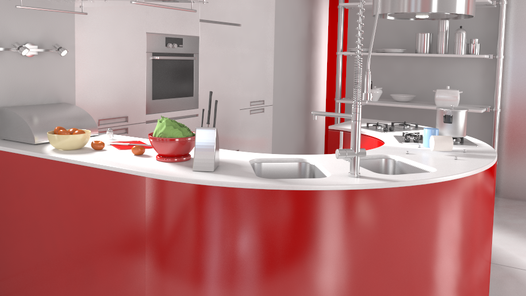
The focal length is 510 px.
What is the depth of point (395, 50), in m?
5.209
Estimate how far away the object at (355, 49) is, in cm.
542.4
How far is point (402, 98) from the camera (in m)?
5.391
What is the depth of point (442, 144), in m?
2.624
